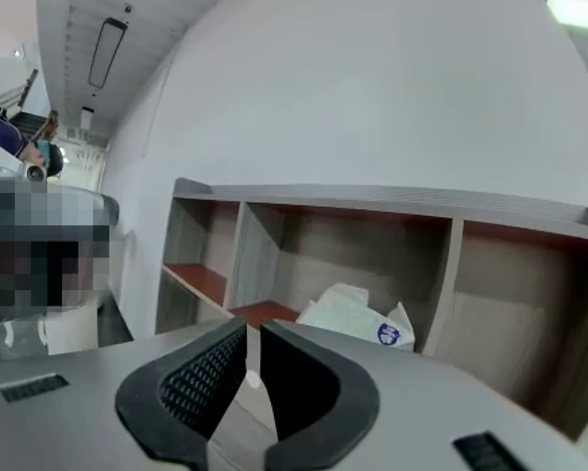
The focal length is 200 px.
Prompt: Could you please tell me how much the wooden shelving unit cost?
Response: I'm sorry, but the photo can't tell me what the shelving unit cost.

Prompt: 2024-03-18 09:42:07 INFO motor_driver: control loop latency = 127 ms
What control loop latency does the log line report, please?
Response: It's 127 ms.

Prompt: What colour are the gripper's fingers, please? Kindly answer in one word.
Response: Black

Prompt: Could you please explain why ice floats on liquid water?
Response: Ice floats because water expands as it freezes, making ice less dense than liquid water.

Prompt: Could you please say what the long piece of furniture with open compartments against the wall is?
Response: It is a shelving unit with open compartments.

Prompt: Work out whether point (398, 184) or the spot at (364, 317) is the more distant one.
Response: point (398, 184)

